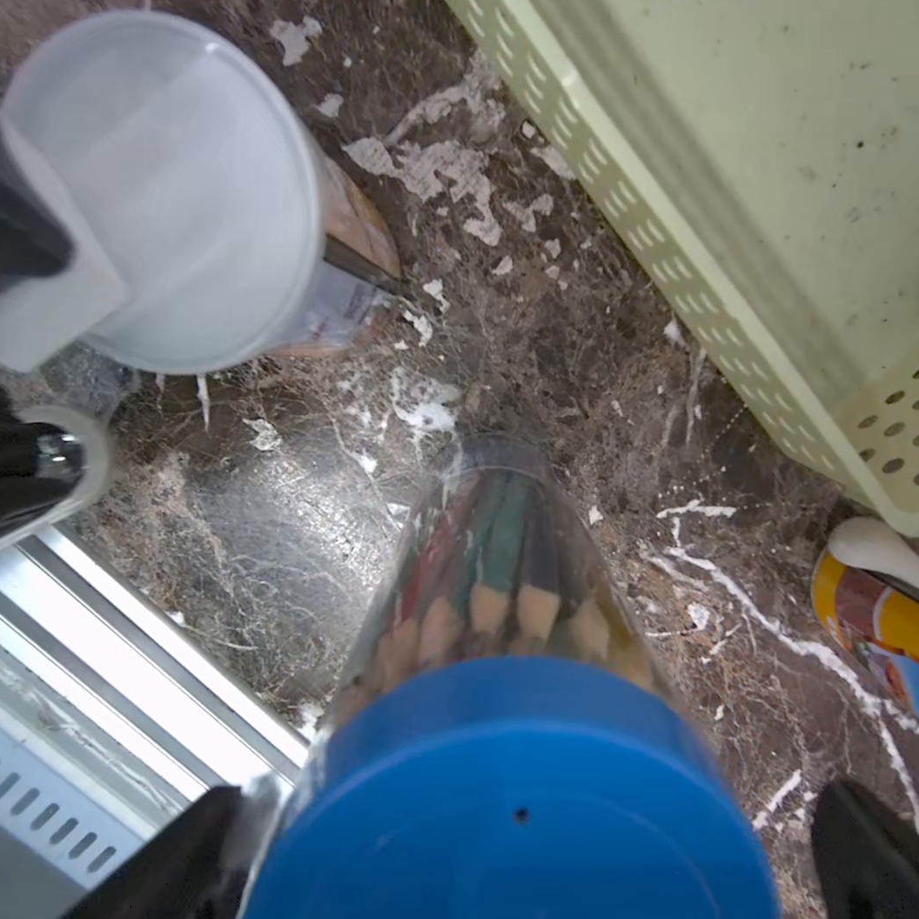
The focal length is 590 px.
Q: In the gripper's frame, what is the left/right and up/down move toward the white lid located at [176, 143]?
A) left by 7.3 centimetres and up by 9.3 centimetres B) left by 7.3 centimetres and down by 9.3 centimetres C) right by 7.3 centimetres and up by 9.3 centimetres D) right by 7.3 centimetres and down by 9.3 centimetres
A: A
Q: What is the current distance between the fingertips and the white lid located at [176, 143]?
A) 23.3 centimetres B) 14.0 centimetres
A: B
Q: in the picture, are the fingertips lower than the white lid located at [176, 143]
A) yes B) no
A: A
